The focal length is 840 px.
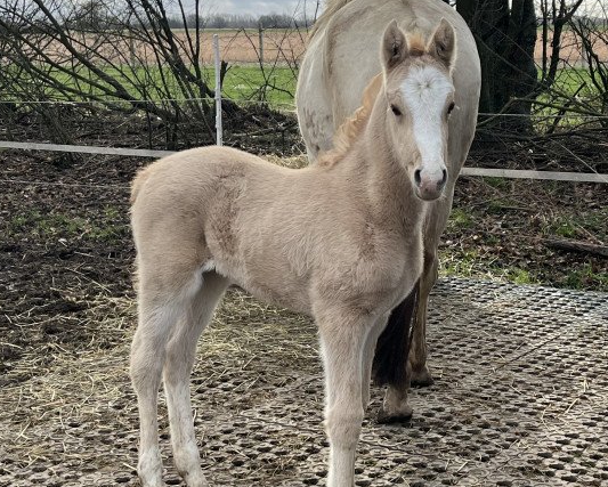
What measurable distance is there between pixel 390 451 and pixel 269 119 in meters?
7.97

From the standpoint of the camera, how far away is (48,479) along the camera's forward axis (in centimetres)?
330

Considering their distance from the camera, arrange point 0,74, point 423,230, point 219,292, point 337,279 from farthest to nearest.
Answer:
point 0,74, point 423,230, point 219,292, point 337,279

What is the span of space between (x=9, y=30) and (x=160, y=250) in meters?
8.44

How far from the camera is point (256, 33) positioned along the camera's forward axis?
11.0 meters

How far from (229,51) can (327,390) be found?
29.0ft

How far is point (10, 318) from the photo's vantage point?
17.0ft

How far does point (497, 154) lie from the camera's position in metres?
8.59

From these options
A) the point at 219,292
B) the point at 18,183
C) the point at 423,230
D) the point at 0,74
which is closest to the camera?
the point at 219,292

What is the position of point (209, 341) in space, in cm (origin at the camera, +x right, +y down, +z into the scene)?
(-56, 58, 496)

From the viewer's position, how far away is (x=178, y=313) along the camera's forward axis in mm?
3132

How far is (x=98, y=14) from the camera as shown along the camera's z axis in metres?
10.3

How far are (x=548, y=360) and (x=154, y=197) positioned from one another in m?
2.57

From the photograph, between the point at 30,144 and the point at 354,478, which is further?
the point at 30,144

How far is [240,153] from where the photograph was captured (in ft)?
10.9

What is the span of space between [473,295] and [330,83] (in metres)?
2.13

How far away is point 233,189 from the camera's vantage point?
314 cm

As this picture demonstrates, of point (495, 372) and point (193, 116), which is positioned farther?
point (193, 116)

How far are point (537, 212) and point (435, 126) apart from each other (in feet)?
17.1

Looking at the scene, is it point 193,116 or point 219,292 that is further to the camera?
point 193,116

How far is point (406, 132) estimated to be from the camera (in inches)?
107

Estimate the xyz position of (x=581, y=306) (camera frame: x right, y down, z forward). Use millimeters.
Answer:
(1860, 421, 5589)

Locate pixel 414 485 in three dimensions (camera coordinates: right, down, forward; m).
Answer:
(0.43, 0.94, 3.27)
